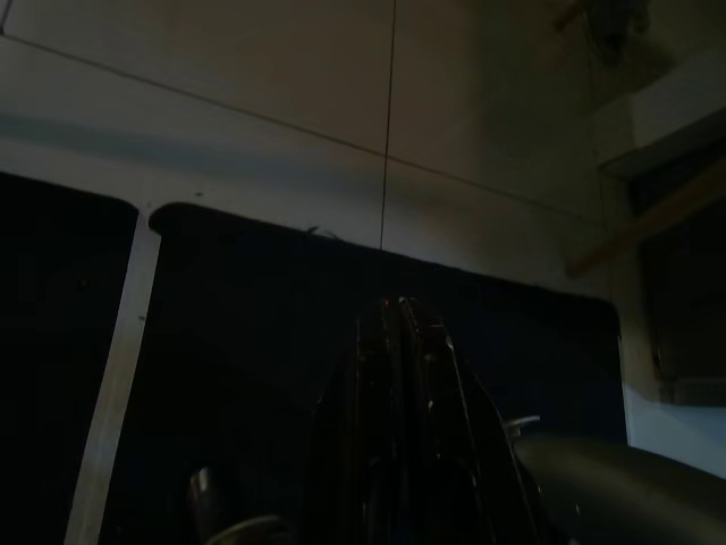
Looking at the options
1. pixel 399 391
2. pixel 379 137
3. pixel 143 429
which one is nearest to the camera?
pixel 399 391

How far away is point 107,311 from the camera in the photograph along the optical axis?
0.539 metres

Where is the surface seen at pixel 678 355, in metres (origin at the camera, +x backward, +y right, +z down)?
(-0.968, 0.688, 0.176)

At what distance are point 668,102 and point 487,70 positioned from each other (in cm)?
38.8

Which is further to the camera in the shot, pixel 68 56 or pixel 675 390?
pixel 675 390

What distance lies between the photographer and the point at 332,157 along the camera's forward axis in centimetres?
76.7

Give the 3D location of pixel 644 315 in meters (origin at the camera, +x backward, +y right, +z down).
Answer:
(-1.068, 0.676, 0.096)

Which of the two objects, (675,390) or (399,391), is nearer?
(399,391)

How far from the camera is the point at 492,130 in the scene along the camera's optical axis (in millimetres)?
929

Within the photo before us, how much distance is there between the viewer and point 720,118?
34.29 inches

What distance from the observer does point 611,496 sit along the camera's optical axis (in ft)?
0.931

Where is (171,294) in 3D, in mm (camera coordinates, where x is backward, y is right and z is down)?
(-574, -244, 25)

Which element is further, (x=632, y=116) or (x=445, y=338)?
(x=632, y=116)

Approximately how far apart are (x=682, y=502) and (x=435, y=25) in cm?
91.3

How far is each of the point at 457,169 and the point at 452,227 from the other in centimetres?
12.1

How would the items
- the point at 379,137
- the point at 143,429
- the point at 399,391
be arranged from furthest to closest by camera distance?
the point at 379,137, the point at 143,429, the point at 399,391

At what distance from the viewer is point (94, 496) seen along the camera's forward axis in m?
0.492

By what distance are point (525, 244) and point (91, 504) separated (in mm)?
821

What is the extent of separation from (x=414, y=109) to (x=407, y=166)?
11.9cm

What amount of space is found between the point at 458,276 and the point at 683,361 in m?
0.570

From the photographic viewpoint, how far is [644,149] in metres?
0.994

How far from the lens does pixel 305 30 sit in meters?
0.796

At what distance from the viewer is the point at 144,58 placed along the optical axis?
64.3cm
